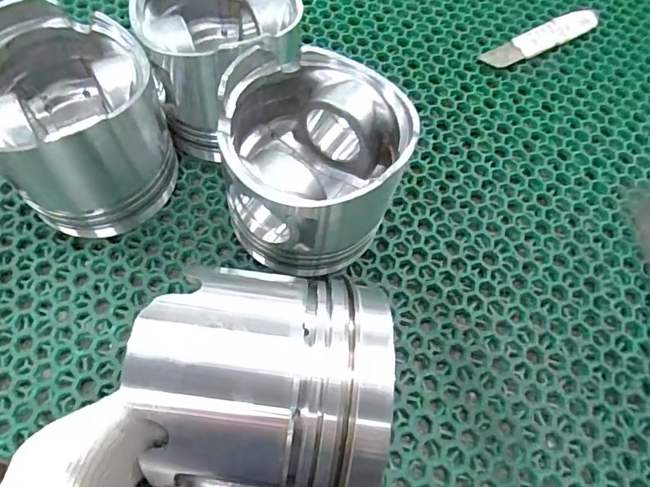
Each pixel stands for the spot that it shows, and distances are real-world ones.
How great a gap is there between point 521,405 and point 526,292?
2.58 inches

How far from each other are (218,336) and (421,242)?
0.540 feet

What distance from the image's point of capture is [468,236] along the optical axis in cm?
29.5

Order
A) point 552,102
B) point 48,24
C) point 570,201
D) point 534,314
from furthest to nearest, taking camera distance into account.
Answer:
point 552,102 > point 570,201 > point 534,314 > point 48,24

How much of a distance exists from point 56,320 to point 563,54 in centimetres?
40.0

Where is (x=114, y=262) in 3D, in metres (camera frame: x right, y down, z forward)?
(-0.124, 0.011, 0.264)

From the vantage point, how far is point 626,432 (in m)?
0.255

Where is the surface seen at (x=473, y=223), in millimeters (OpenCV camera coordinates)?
(92, -13, 300)

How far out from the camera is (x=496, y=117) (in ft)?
1.115

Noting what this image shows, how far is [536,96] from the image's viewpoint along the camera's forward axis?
1.156 feet

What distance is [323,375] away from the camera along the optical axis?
15.9 cm

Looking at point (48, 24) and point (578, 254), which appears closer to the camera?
point (48, 24)

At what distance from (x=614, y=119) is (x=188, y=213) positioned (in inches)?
12.01

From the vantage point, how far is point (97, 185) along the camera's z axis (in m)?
0.246

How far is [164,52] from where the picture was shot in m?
0.240

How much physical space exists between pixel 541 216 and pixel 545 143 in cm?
6.0

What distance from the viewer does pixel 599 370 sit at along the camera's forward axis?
0.268 metres

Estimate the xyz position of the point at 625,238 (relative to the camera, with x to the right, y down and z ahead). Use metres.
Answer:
(0.183, -0.003, 0.301)

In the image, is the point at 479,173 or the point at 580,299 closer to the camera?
the point at 580,299

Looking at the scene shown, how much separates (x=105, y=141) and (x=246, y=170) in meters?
0.077

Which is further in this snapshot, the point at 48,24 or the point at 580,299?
the point at 580,299

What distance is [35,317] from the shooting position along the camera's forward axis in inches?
9.63

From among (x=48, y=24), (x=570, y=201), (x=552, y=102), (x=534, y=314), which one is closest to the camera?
(x=48, y=24)
